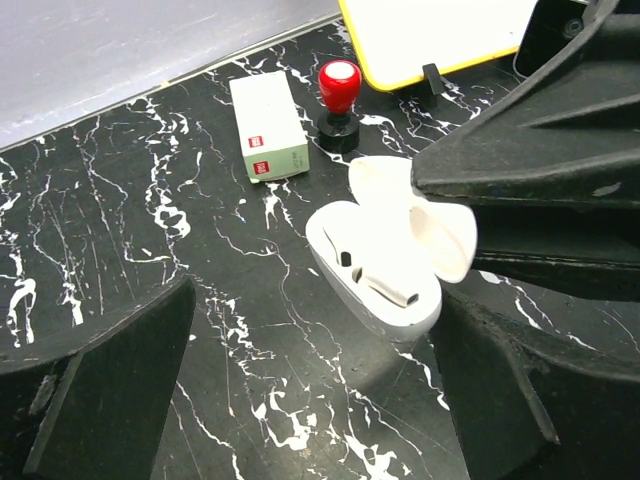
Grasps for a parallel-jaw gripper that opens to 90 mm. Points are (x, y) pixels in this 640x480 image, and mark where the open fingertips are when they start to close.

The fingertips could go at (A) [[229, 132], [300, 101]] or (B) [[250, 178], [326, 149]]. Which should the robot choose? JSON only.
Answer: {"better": "A", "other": "off_balance"}

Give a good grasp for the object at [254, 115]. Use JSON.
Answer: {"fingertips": [[230, 135], [301, 111]]}

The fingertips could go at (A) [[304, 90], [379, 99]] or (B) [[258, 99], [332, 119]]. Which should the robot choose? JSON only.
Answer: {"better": "A", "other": "slips"}

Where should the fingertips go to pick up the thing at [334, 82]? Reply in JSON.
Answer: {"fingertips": [[298, 103], [380, 104]]}

